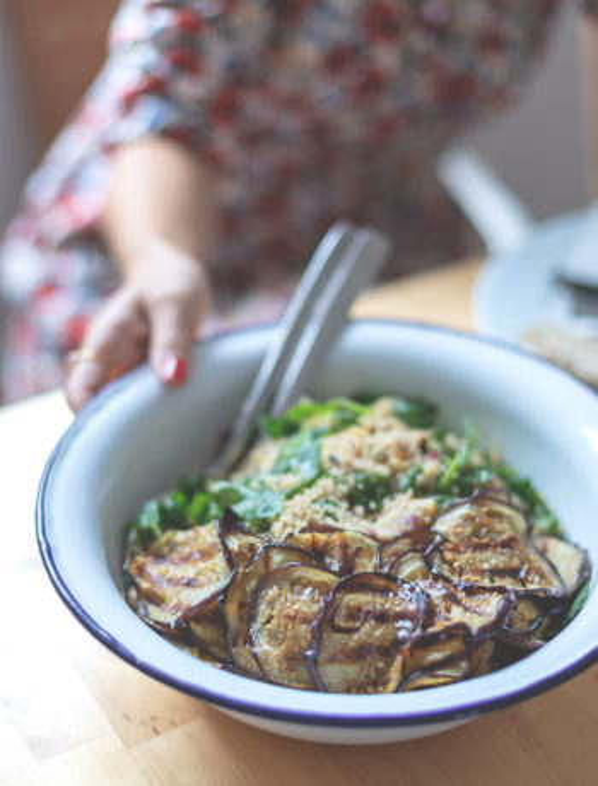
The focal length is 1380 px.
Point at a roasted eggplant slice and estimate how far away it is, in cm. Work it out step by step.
Location: (491, 551)
Endpoints: (434, 523), (562, 586)
Apparent span = √((562 - 434)² + (586 - 523)²) = 143 px
True span ≈ 7.0 cm
Distance from the camera = focal length × true span / apparent span = 1380 × 7.0 / 143 = 67.6 cm
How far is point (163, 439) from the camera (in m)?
0.772
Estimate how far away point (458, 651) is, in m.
0.620
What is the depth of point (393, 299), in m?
0.975
